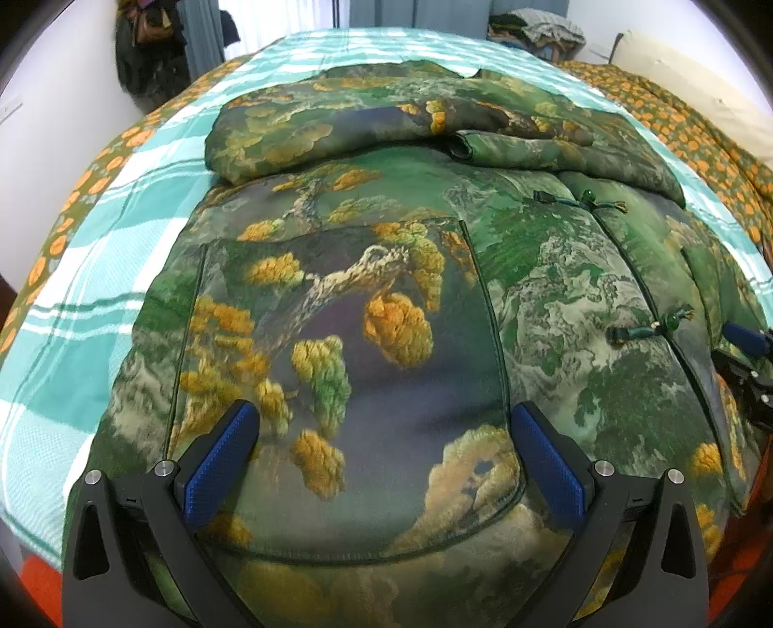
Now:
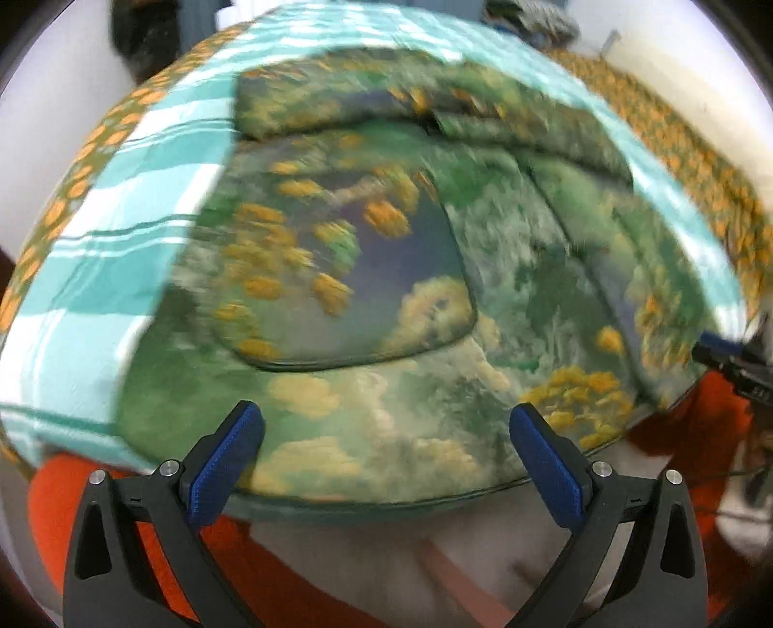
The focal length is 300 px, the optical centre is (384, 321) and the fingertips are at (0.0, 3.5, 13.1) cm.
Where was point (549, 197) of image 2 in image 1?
[620, 243]
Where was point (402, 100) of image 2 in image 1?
[415, 116]
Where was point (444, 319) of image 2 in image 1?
[486, 491]
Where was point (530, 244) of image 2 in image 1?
[607, 335]
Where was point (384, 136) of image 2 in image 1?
[395, 169]
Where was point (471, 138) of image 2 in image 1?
[509, 161]
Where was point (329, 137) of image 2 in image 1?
[322, 174]
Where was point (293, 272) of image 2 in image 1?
[270, 426]
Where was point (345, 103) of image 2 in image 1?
[340, 126]
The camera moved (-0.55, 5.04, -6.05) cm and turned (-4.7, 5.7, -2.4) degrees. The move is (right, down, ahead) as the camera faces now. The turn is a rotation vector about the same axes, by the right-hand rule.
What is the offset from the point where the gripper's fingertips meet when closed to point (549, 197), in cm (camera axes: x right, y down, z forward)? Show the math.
In image 1: (620, 243)
Lens distortion: too large to triangulate
Depth ≈ 21.4 cm
Right of the camera ≈ 14.2 cm
Down from the camera ≈ -10.7 cm
From the fingertips = (right, down, depth) - fingertips = (14.2, -10.7, 21.4) - (0.0, 3.5, 13.1) = (14.2, -14.2, 8.3) cm
Is that point where the fingertips would close? no
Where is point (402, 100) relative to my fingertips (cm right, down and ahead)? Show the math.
In image 1: (415, 116)
Lens distortion: too large to triangulate
Depth ≈ 23.1 cm
Right of the camera ≈ 1.8 cm
Down from the camera ≈ -21.3 cm
From the fingertips = (right, down, depth) - fingertips = (1.8, -21.3, 23.1) - (0.0, 3.5, 13.1) = (1.8, -24.8, 10.0) cm
Is that point where the fingertips would close? no
